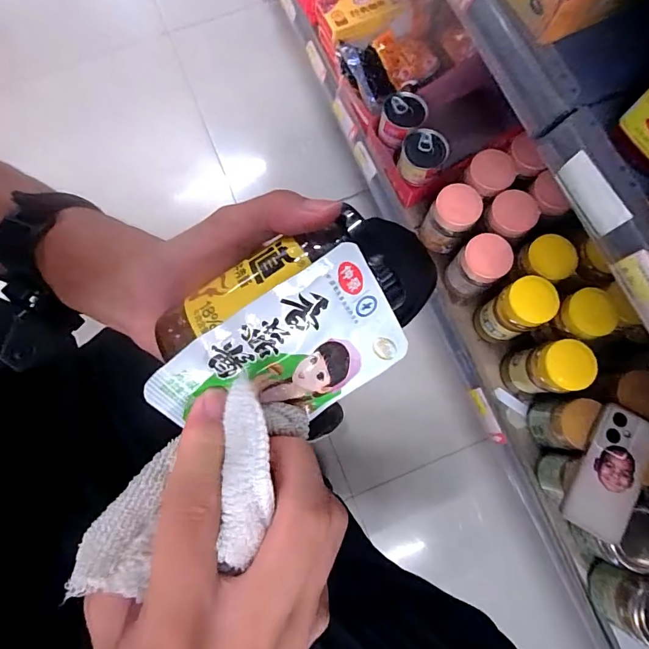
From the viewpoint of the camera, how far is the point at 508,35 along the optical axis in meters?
0.426

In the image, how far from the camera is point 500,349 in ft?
2.287

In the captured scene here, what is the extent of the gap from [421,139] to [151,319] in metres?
0.616

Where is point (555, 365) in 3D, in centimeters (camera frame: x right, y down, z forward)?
(31.5, 5.6, 56.4)

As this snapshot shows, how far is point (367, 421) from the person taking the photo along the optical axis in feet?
2.945

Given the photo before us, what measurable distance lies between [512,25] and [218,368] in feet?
1.554

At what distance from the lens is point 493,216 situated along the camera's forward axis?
0.645 metres

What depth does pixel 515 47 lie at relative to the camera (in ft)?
1.392

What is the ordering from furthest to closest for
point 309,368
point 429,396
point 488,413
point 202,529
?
point 429,396 > point 488,413 > point 309,368 > point 202,529

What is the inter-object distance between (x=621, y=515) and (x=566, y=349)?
223 millimetres

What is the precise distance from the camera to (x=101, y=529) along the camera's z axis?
140 mm

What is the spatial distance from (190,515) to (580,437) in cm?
58.4

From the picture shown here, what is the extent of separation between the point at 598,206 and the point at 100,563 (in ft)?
1.511

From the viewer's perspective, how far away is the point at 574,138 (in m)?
0.398

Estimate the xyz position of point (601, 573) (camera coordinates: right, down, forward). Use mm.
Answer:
(402, 362, 602)

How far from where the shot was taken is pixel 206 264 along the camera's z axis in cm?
19.1

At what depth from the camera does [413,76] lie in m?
0.771

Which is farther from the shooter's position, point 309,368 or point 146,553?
point 309,368

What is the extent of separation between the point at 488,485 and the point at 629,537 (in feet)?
1.034

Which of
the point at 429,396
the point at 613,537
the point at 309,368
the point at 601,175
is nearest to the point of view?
the point at 309,368

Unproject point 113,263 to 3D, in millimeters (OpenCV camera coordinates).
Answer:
(-110, -32, 216)

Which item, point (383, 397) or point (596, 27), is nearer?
point (596, 27)

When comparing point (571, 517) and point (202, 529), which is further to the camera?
point (571, 517)
